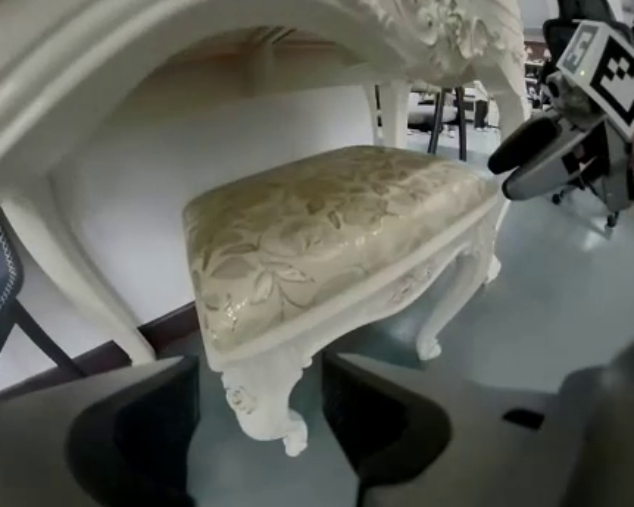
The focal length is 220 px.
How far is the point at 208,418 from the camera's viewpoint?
303mm

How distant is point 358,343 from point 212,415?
0.994 ft

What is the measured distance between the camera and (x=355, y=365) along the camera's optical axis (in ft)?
0.277

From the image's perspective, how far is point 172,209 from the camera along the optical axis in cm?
34.7

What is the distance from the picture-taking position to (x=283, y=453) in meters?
0.272

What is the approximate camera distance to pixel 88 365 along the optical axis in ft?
1.012

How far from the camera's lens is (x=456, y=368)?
0.373 meters

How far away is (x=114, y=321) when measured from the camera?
0.909 feet

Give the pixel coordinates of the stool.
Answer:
(336,222)

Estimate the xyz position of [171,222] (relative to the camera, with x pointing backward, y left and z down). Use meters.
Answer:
(-0.353, 0.270, -0.059)

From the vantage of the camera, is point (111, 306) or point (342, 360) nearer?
point (342, 360)

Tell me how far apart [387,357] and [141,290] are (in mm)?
505

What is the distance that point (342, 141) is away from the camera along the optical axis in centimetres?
52.8

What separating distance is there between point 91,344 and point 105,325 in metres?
0.154

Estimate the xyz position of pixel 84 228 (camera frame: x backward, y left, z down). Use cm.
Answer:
(-24.6, 38.9, -4.4)

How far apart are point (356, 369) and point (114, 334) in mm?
441

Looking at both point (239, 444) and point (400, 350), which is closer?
point (239, 444)

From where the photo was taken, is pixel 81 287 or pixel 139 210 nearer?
pixel 81 287
